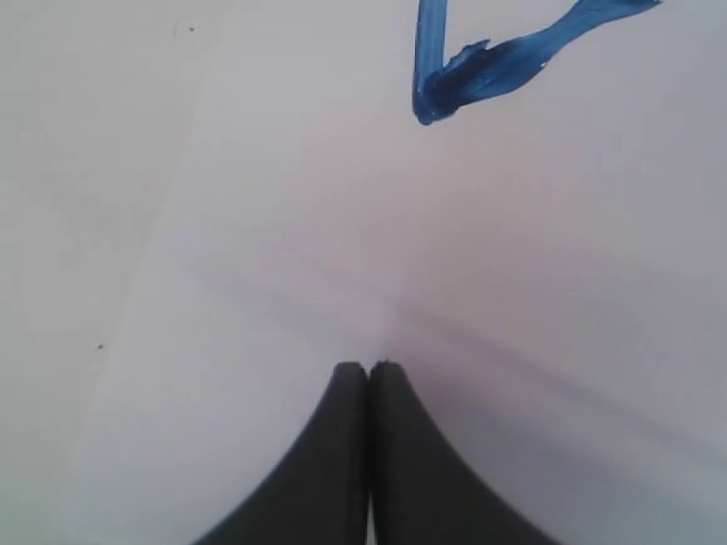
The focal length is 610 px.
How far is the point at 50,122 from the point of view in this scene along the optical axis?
0.184 meters

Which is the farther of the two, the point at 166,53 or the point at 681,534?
the point at 166,53

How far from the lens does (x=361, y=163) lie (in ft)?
0.550

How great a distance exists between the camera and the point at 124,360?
147 mm

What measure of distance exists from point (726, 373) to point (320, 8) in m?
0.155

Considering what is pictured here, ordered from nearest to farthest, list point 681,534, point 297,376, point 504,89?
point 681,534 → point 297,376 → point 504,89

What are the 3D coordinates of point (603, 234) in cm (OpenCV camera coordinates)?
(5.9, -0.9, 15.2)

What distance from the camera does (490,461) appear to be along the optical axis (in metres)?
0.129

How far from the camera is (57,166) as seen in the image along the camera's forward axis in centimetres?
17.6

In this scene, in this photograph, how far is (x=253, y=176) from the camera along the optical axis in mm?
168

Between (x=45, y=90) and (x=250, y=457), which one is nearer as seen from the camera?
(x=250, y=457)

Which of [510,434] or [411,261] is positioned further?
[411,261]

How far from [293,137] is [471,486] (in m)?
0.121

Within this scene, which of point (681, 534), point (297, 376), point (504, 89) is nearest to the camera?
point (681, 534)

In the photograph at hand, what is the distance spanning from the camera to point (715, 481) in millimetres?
123

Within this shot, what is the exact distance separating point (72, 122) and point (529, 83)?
135mm

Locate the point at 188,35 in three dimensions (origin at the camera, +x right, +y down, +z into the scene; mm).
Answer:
(-56, -76, 197)

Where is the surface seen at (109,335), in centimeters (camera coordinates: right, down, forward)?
(-6.1, 1.5, 15.0)

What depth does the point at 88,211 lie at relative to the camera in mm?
168

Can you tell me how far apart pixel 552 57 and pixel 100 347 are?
5.81 inches

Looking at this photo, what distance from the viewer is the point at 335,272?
0.153 meters

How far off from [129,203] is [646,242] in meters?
0.133
